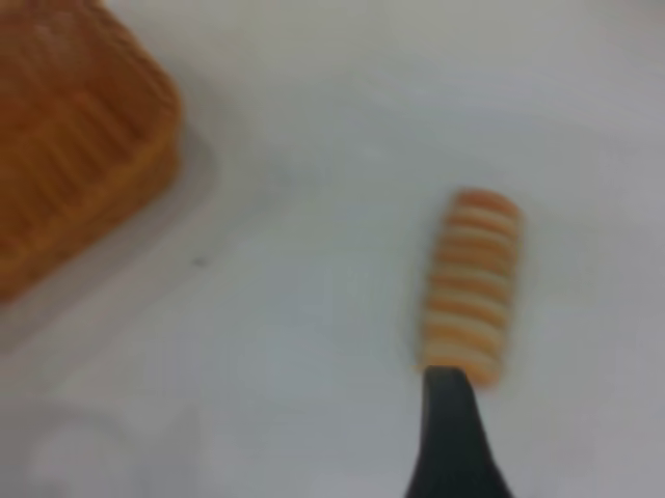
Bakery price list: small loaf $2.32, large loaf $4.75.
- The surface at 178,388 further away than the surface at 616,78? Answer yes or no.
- No
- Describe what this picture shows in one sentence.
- A blurry view of a pale surface with a striped, bread-like item near a dark gripper finger and part of a brown basket in the upper left corner.
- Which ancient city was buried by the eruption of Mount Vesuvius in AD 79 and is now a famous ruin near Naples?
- Pompeii
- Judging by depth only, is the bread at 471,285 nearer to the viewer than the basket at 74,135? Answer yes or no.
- Yes
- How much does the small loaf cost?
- The small loaf costs $2.32.
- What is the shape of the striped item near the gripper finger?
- It is long and narrow with rounded corners.
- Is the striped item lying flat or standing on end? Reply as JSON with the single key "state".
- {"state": "lying flat"}
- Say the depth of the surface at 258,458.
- Around 43.2 centimetres.
